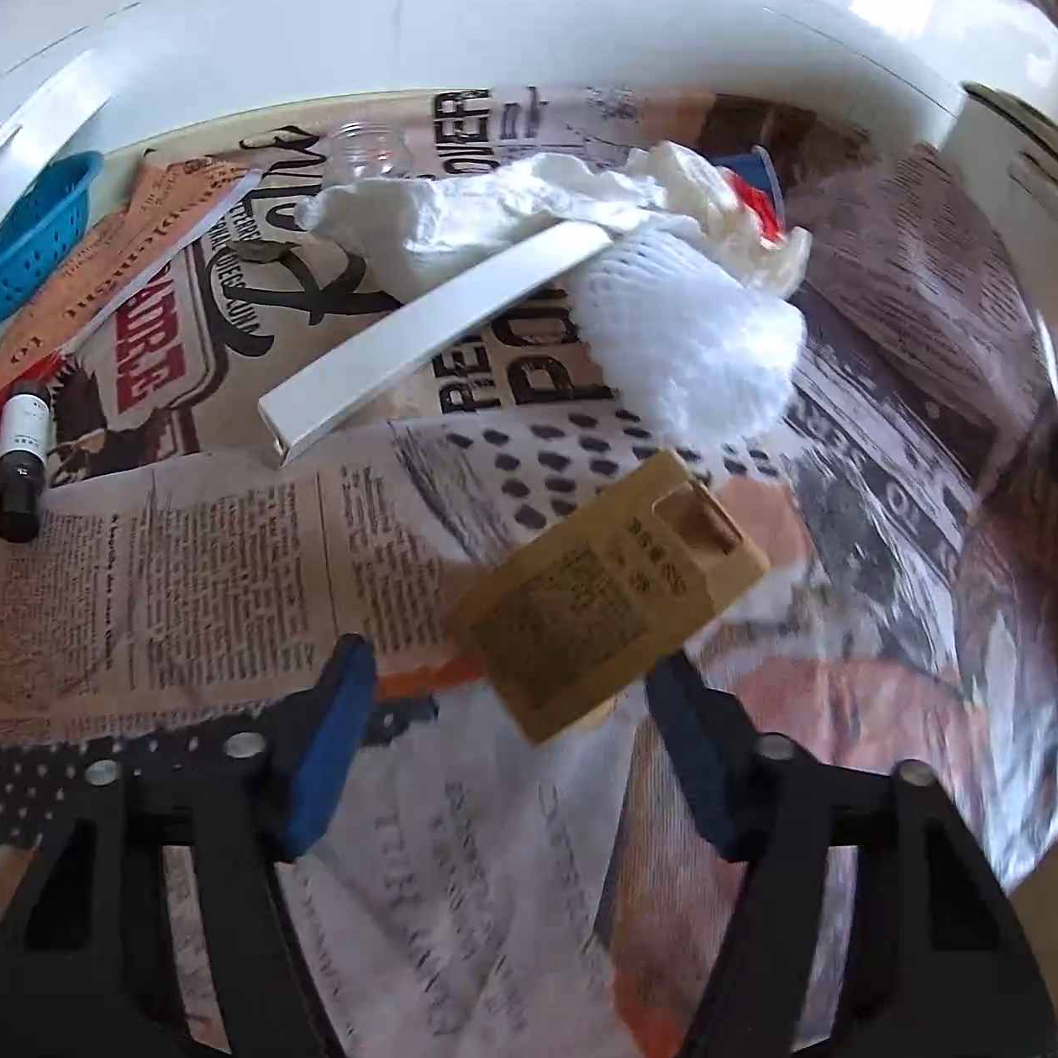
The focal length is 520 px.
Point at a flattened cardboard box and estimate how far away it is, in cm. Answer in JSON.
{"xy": [613, 591], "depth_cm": 10.3}
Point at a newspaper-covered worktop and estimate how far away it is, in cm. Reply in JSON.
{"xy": [172, 561], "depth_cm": 14.3}
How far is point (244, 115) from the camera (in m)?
0.239
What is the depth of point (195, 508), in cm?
15.2
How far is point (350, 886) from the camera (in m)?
0.107
